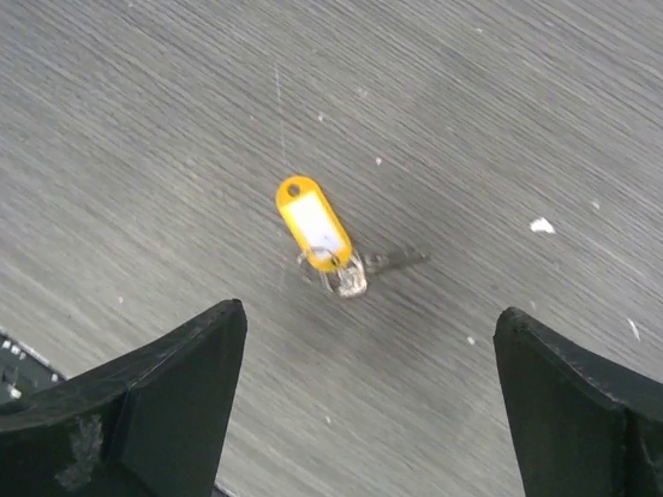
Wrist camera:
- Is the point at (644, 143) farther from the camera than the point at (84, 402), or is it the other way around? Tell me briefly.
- The point at (644, 143) is further away.
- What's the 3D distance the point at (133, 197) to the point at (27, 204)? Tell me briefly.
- I'd say 5.3 centimeters.
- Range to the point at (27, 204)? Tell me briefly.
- It's about 26.6 centimeters away.
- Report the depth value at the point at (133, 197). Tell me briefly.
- About 26.0 centimeters from the camera.
